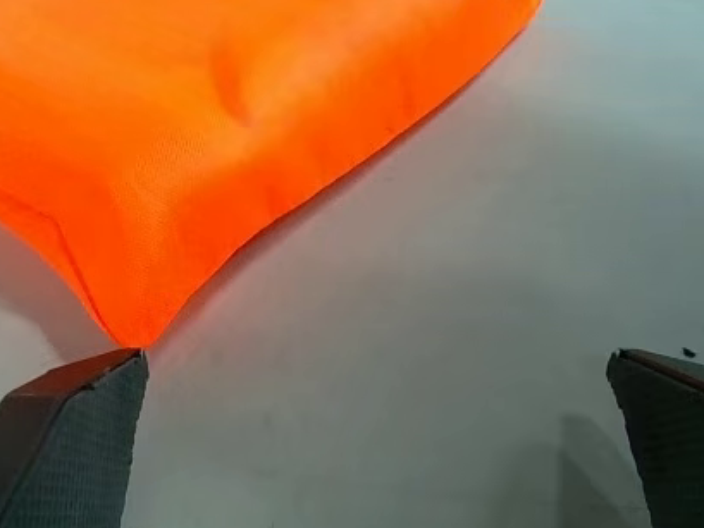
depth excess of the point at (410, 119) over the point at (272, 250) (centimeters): 3.1
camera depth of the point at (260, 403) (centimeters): 10.9
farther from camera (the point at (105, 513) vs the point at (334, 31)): point at (334, 31)
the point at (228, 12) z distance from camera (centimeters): 14.7
